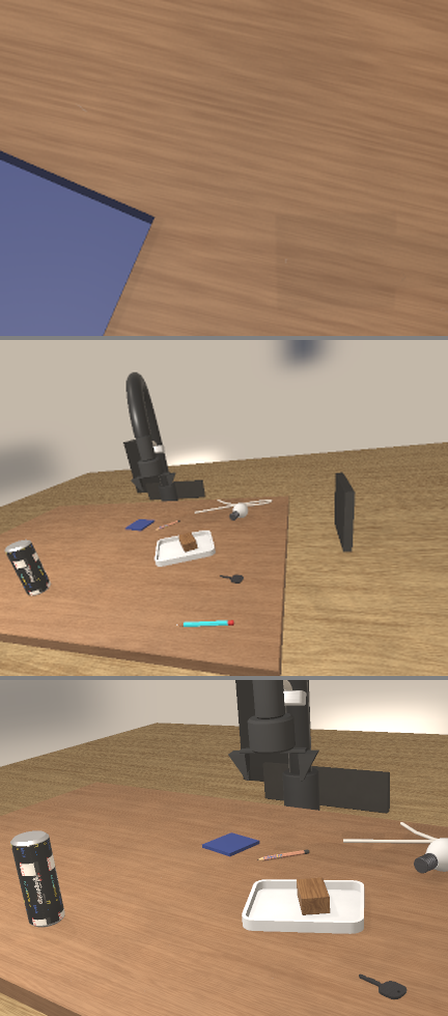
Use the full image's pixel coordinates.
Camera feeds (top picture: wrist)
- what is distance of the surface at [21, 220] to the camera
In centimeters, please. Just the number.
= 25.0
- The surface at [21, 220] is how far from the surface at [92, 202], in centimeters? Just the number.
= 2.1
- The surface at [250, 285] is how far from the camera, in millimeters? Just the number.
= 256
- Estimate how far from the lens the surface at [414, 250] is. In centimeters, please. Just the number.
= 24.8
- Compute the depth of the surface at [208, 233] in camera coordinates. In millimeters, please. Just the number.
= 253
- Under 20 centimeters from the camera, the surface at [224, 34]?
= no
